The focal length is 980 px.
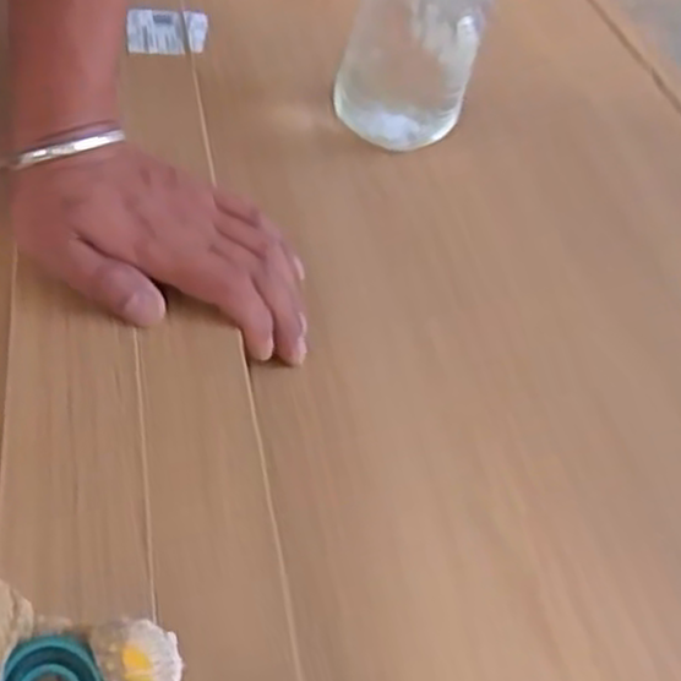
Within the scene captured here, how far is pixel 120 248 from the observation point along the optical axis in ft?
1.490

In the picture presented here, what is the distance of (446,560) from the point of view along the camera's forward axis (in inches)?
17.72

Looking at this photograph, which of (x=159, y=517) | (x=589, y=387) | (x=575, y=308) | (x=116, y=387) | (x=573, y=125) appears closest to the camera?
(x=159, y=517)

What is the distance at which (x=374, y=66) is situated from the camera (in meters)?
0.658

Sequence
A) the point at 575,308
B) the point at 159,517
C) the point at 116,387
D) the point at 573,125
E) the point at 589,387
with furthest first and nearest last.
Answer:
the point at 573,125 > the point at 575,308 > the point at 589,387 > the point at 116,387 > the point at 159,517

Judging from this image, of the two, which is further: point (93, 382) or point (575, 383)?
point (575, 383)

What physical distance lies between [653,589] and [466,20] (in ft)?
1.119

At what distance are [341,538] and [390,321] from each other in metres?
0.153

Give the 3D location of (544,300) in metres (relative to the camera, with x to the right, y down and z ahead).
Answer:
(0.112, -0.024, 0.599)

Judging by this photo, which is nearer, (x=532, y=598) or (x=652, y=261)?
(x=532, y=598)

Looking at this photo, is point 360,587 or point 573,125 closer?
point 360,587

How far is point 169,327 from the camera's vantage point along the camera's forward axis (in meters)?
0.462

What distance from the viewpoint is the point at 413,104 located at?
659 millimetres

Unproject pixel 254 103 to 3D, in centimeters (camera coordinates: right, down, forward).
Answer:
(-6.3, -16.7, 68.8)

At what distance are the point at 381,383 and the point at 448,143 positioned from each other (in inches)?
9.10

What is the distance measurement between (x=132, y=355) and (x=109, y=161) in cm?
10.6

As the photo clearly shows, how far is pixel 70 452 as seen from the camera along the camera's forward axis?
1.319ft

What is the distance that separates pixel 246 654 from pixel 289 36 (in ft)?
1.712

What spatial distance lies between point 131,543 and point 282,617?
6.4 cm

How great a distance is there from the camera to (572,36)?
818mm

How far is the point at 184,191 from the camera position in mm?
494

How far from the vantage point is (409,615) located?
1.399 feet

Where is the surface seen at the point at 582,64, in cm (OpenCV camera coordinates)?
(17.8, -21.2, 79.6)
